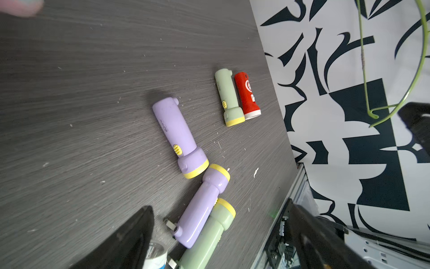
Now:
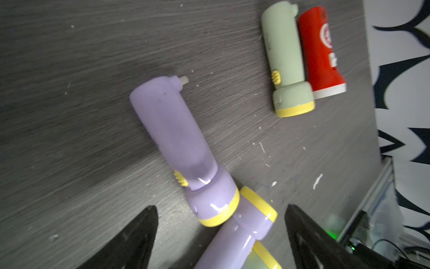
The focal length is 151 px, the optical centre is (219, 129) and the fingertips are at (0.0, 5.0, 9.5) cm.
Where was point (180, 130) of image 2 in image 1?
[178, 123]
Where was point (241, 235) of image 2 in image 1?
[211, 188]
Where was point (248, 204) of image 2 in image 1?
[214, 170]
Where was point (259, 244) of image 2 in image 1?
[221, 199]
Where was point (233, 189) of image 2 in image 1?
[205, 157]
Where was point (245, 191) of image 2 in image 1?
[211, 164]
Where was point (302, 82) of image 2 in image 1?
[237, 107]
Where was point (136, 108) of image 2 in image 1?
[155, 112]
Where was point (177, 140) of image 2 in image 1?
[176, 127]
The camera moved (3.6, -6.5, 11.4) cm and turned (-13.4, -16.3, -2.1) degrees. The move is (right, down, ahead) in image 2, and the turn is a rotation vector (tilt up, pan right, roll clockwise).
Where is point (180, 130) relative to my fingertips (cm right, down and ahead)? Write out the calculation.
Same point in image 1: (178, 123)
Lens distortion: small
Without the rotation = (178, 123) rotated by (13.4, 16.3, 2.1) degrees = (222, 87)
Disparity in y = 87 - 130 = -43 px
Pixels from centre = 87 - 129 = -42 px
Depth = (focal length * move down - pixels from centre * move ahead) / disparity = (151 * (-6.5) - (-42) * 11.4) / (-43) = (-981.5 - (-478.8)) / (-43) = -502.7 / (-43) = 11.7 cm
Right of the camera = (x - centre x) * depth / focal length = (180 - 219) * 11.7 / 151 = -3.0 cm
Down from the camera = (y - centre y) * depth / focal length = (130 - 129) * 11.7 / 151 = 0.1 cm
Offset = (right, down, depth) - fingertips = (-3.0, 0.1, 11.7) - (0.0, 5.0, 9.5) = (-3.0, -4.9, 2.2) cm
Between the fingers? no
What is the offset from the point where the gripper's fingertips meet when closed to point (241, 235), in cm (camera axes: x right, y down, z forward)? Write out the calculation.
Same point in image 1: (211, 188)
Lens distortion: small
Without the rotation = (211, 188) rotated by (13.4, 16.3, 2.1) degrees = (252, 151)
Disparity in y = 151 - 235 = -84 px
Pixels from centre = 151 - 129 = 22 px
Depth = (focal length * move down - pixels from centre * move ahead) / disparity = (151 * (-6.5) - 22 * 11.4) / (-84) = (-981.5 - 250.8) / (-84) = -1232.3 / (-84) = 14.7 cm
Right of the camera ~ 2.1 cm
Down from the camera ~ 9.7 cm
Offset = (right, down, depth) - fingertips = (2.1, 9.7, 14.7) - (0.0, 5.0, 9.5) = (2.1, 4.7, 5.2) cm
Between the fingers? no
